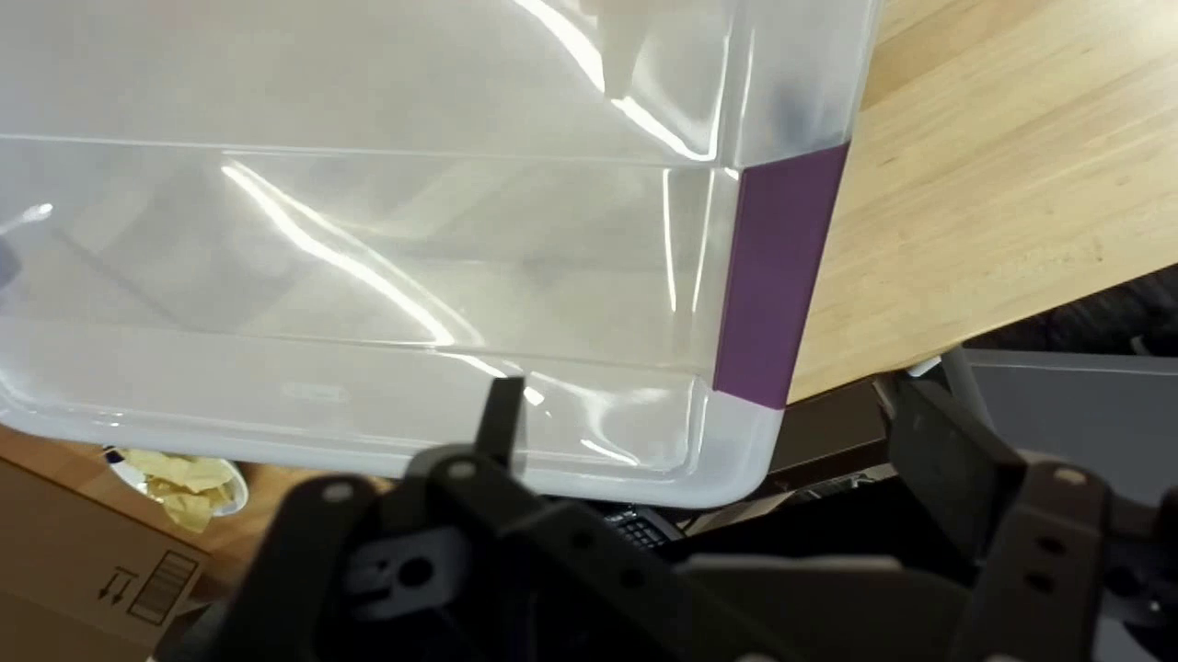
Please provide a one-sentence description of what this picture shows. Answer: A translucent plastic container with a purple piece on its side rests on a wooden surface, viewed from above a black robotic gripper, with a cardboard box and other items in the background.
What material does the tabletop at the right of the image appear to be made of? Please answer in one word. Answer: Wood
Which is farther out, the purple latch at <782, 275> or the object at <240, 489>? Reply in plain English. Answer: The object at <240, 489> lies farther out.
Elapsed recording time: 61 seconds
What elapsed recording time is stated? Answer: 61 seconds
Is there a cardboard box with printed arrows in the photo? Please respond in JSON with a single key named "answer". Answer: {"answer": "yes"}
